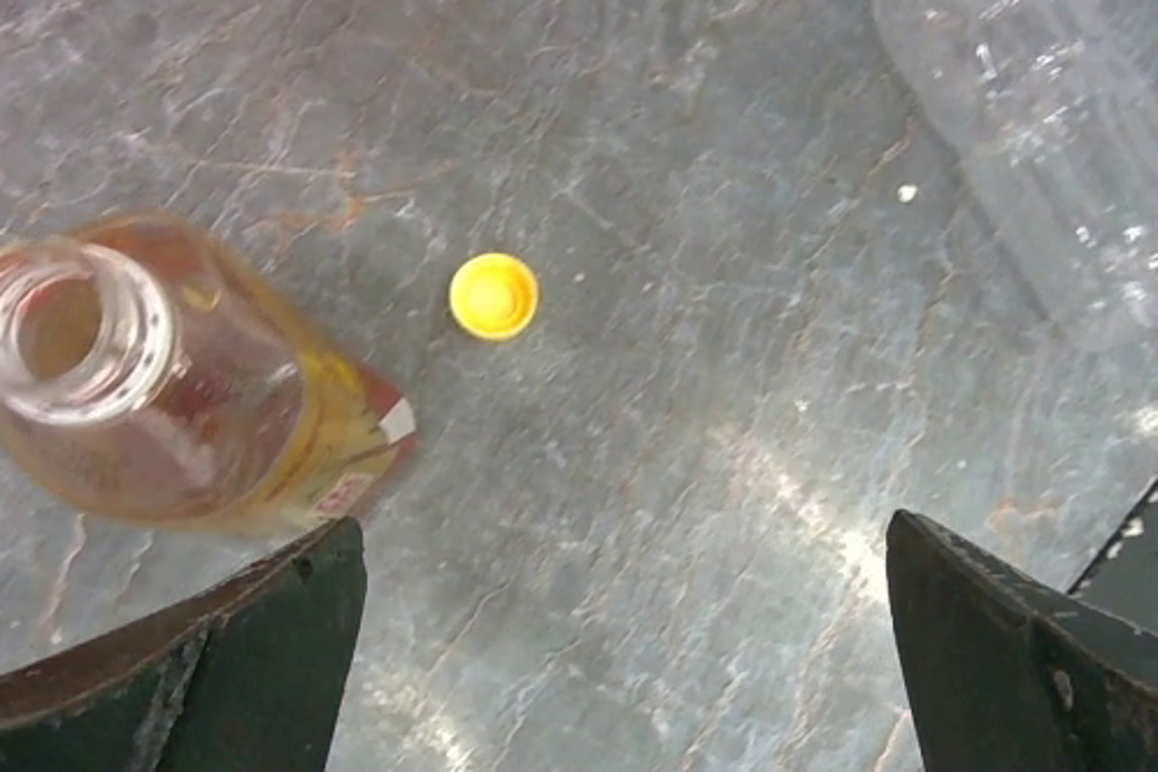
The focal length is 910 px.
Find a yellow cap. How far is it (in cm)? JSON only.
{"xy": [496, 291], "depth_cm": 33.1}
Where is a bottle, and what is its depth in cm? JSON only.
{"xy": [1105, 212], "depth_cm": 31.1}
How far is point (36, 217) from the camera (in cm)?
32.3
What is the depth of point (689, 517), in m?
0.335
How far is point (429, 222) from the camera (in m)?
0.339
